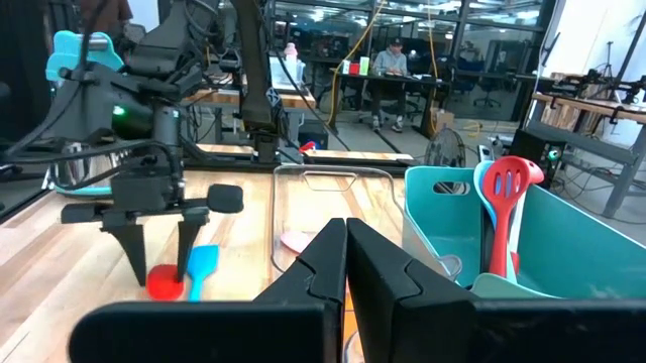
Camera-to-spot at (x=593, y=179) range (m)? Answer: Looking through the camera, the spot at (x=593, y=179) is about 3.25 meters away.
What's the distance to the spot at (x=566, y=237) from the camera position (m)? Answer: The distance from the camera to the spot at (x=566, y=237) is 0.40 meters.
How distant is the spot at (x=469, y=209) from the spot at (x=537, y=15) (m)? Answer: Going straight from the spot at (x=537, y=15) to the spot at (x=469, y=209) covers 4.69 meters.
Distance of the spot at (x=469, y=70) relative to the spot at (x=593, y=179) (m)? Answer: In the real scene, the spot at (x=593, y=179) and the spot at (x=469, y=70) are separated by 1.89 meters, point to point.
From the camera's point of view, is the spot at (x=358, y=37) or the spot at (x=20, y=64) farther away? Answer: Between the spot at (x=20, y=64) and the spot at (x=358, y=37), the one lying at greater depth is the spot at (x=358, y=37).
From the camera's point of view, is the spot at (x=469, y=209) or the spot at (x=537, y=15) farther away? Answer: Checking the spot at (x=537, y=15) against the spot at (x=469, y=209), the farther from the camera turns out to be the spot at (x=537, y=15).
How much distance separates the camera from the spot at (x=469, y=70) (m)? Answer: In this image, the depth of the spot at (x=469, y=70) is roughly 4.19 meters.
